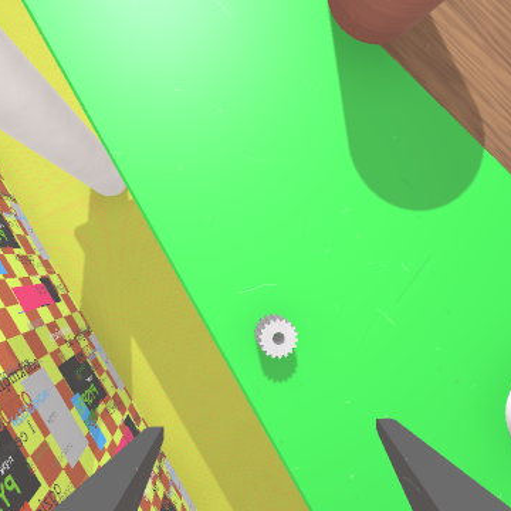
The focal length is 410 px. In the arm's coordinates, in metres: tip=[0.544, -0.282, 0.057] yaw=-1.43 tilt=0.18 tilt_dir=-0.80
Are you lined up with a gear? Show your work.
Gear: pixel (280, 341)
Spot straight below the gripper: (236, 342)
Offset right in the image ≈ 0.025 m
Offset up in the image ≈ 0.003 m
Image right, in the arm's axes = (cos(yaw), sin(yaw)) = (cos(-1.43), sin(-1.43)) = (0.140, -0.990)
Image up, in the arm's axes = (-sin(yaw), cos(yaw)) = (0.990, 0.140)
Move = offset right × image right + offset up × image up = 0.025 × (0.140, -0.990) + 0.003 × (0.990, 0.140) = (0.006, -0.024) m
New position = tip + move = (0.544, -0.282) + (0.006, -0.024) = (0.550, -0.306) m
Length of the move = √(0.006² + (-0.024)²) = 0.025 m
Lined up (within 0.02 m)? 0.025 ≥ 0.02, so no
